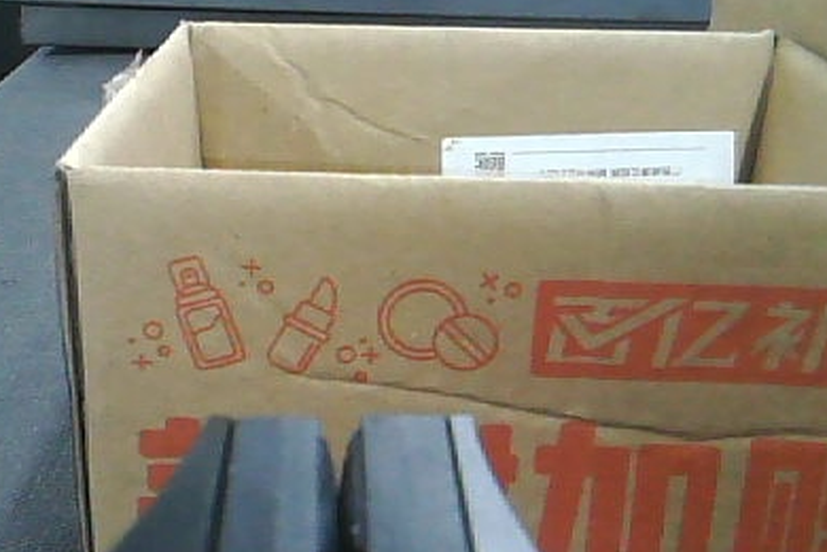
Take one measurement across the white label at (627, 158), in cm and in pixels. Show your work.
Real span ≈ 10.1 cm
Endpoints: (442, 158), (736, 158)
Apparent span = 736 - 442 = 294 px
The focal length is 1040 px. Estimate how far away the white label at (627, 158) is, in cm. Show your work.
Depth = focal length · real span / apparent span = 1040 · 10.1 / 294 = 35.7 cm
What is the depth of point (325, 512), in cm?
8.7
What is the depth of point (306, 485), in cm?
8.8
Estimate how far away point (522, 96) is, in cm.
38.4
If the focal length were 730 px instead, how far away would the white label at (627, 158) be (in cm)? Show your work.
Depth = focal length · real span / apparent span = 730 · 10.1 / 294 = 25.1 cm
